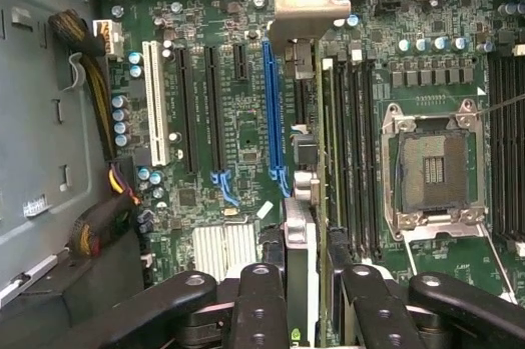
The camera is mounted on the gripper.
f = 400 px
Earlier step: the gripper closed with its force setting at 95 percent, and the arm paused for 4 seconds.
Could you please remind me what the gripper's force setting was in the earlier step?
It was 95 percent.

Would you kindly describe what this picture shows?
A black gripper is reaching into an open computer case, over a green circuit board with several slots, a metal-framed square socket and bundled cables.

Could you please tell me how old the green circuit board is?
I'm sorry, but the board's age can't be told from the photo.

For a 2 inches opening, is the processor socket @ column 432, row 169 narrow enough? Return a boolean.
False

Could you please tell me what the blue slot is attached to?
The green circuit board.

